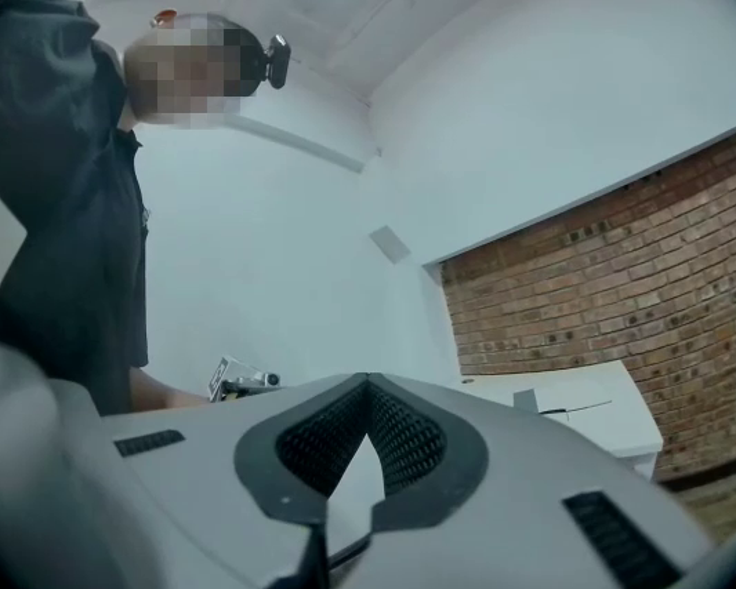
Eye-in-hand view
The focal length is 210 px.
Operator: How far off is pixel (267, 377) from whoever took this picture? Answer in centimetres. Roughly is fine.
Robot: 29
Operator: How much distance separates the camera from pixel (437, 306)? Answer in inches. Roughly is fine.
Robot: 45
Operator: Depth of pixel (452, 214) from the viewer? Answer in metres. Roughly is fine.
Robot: 0.97
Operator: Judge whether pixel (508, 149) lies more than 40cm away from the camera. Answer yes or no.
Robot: Yes.
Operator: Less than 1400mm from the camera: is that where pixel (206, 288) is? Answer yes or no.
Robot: Yes.
